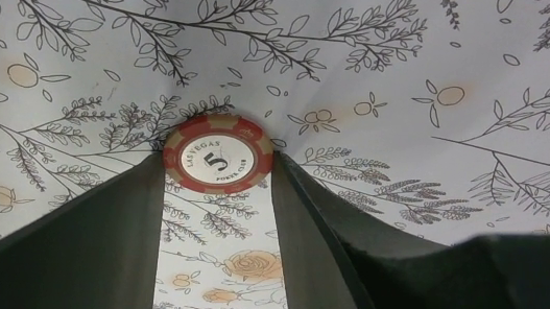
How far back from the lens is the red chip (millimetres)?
about 144mm

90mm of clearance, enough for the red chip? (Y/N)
Y

